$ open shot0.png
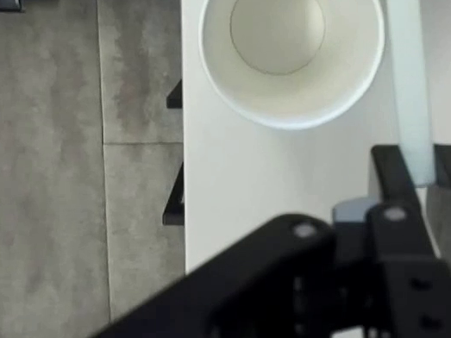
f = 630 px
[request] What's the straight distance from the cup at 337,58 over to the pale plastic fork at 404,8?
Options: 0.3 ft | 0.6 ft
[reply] 0.6 ft
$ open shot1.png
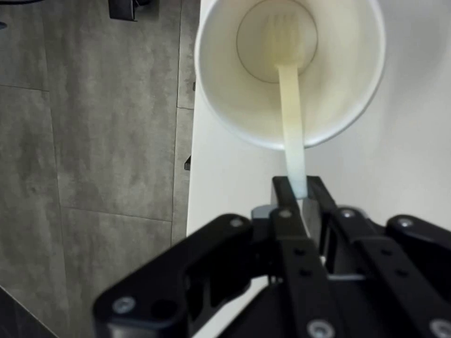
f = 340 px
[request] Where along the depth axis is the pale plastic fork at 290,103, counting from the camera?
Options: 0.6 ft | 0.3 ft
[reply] 0.6 ft
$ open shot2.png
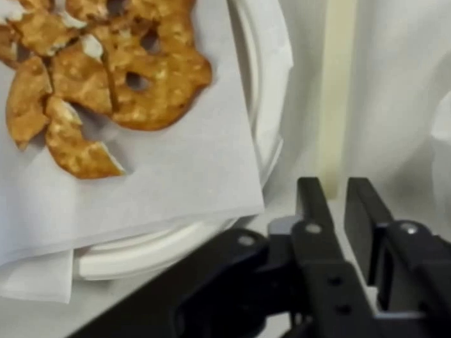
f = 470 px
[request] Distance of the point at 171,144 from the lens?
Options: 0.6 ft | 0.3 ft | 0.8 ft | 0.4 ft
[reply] 0.6 ft
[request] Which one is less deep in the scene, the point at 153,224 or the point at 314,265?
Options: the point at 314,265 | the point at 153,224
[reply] the point at 314,265
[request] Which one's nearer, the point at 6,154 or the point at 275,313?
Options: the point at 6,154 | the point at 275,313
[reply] the point at 275,313
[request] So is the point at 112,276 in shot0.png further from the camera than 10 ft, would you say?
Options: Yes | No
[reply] No
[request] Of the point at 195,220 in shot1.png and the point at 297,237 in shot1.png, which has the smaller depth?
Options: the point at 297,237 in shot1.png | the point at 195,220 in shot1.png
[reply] the point at 297,237 in shot1.png
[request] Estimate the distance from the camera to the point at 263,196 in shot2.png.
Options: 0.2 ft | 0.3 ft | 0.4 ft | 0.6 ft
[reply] 0.6 ft
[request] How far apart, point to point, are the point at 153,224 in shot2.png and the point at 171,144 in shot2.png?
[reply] 0.1 ft
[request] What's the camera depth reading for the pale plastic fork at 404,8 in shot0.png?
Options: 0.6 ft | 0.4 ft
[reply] 0.6 ft
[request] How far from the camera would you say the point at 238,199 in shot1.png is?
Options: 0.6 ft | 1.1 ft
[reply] 1.1 ft
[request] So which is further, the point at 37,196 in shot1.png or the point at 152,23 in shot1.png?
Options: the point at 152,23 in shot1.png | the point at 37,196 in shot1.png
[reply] the point at 37,196 in shot1.png
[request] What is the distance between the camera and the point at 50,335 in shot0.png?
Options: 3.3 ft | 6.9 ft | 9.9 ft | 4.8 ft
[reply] 4.8 ft
